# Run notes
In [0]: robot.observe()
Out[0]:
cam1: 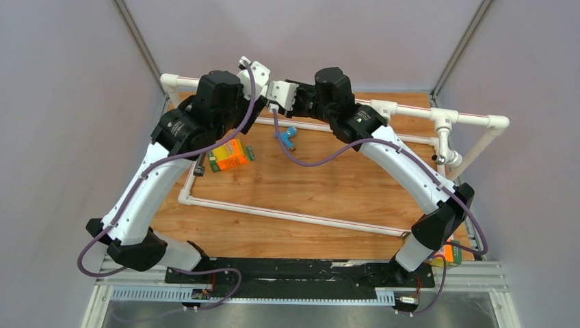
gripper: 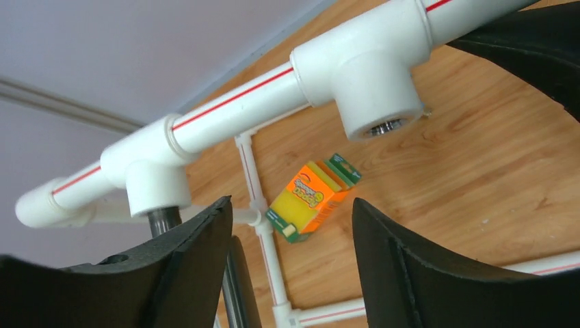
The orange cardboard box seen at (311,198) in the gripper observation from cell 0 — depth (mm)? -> 484 millimeters.
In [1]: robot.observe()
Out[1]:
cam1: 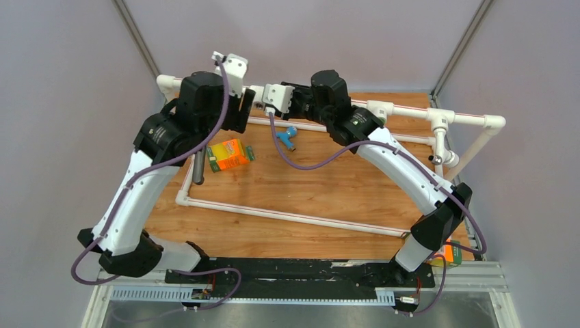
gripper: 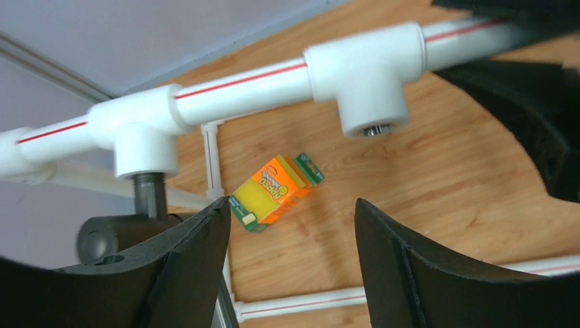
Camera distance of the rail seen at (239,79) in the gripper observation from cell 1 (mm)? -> About 178 millimeters from the camera.
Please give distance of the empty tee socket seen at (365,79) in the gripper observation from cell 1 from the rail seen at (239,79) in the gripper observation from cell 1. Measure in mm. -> Estimated: 75 millimeters.
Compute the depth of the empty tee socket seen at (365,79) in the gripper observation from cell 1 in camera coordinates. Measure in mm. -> The depth is 160 millimeters.
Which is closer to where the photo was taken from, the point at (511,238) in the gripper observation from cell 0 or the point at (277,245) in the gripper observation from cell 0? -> I'd say the point at (511,238) in the gripper observation from cell 0.
